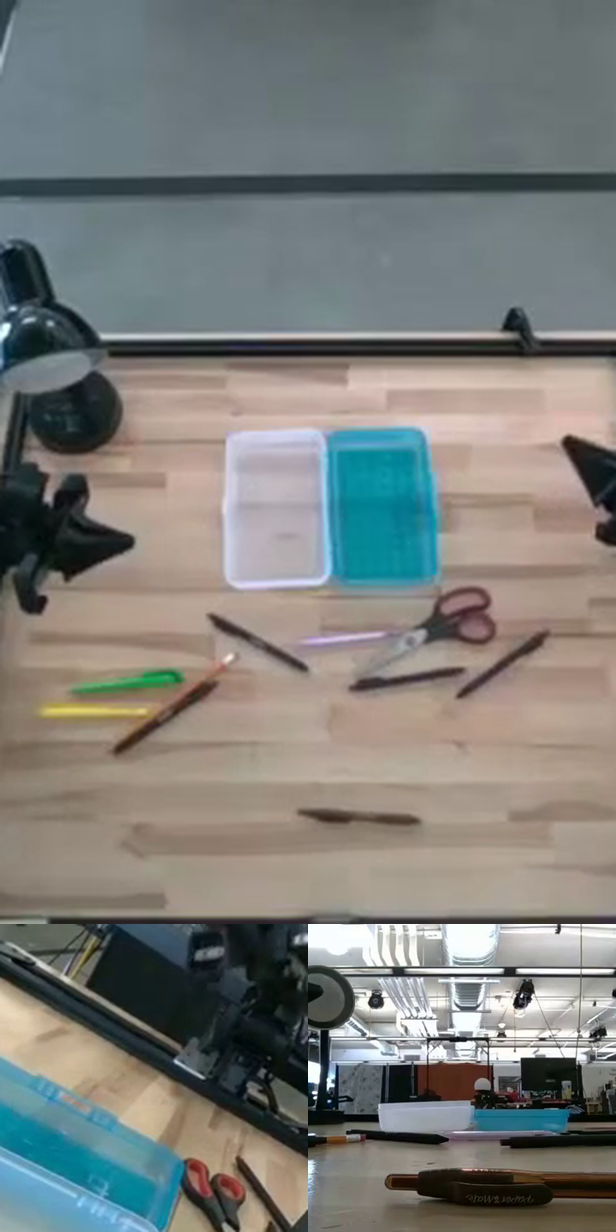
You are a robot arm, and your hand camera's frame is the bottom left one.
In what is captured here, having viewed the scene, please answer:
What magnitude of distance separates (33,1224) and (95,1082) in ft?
0.914

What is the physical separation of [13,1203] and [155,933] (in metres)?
0.938

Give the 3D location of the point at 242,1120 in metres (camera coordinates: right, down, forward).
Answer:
(0.121, 0.058, 0.730)

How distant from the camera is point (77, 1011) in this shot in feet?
2.549

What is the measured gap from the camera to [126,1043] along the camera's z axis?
769 mm

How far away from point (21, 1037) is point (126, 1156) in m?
0.215

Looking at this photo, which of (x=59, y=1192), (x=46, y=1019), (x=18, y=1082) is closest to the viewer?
(x=59, y=1192)

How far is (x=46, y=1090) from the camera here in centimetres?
49.9

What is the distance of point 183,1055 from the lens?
0.766 m

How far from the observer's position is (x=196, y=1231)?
40.9 cm

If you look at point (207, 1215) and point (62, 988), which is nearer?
point (207, 1215)

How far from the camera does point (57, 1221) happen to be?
1.203 ft

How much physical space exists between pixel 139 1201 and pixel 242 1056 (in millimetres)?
347

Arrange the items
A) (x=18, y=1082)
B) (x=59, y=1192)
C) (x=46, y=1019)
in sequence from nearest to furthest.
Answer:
(x=59, y=1192)
(x=18, y=1082)
(x=46, y=1019)

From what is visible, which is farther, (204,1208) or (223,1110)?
(223,1110)

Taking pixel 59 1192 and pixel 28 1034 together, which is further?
pixel 28 1034

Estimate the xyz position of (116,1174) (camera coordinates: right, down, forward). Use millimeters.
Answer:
(-29, 79, 453)

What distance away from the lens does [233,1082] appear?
2.412 feet

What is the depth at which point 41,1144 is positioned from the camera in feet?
1.487

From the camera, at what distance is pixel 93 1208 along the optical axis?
1.199 ft

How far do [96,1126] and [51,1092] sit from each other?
0.158 feet

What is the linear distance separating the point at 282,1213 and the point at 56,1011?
0.414 meters

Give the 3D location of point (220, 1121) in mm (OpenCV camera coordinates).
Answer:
(86, 57, 685)
